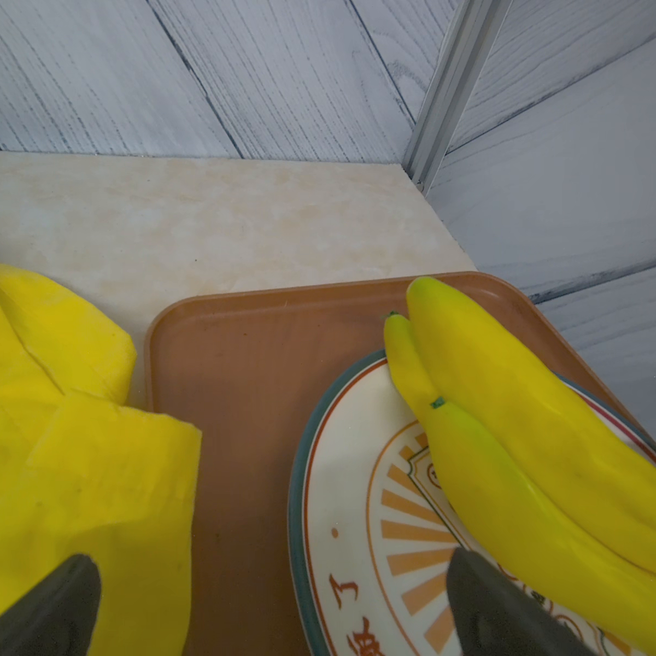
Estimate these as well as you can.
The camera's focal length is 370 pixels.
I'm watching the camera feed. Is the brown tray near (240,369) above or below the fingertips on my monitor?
In the image, the brown tray near (240,369) is above the fingertips.
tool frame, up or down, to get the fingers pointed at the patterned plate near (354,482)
Move the gripper down.
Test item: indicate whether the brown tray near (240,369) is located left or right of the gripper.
Pretty sure it's left.
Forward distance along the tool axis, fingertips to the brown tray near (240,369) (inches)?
4.6 inches.
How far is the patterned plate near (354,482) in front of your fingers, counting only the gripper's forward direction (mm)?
Approx. 59 millimetres.
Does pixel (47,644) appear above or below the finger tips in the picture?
In the picture, pixel (47,644) is below the finger tips.
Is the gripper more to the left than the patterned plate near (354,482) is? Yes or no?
Yes
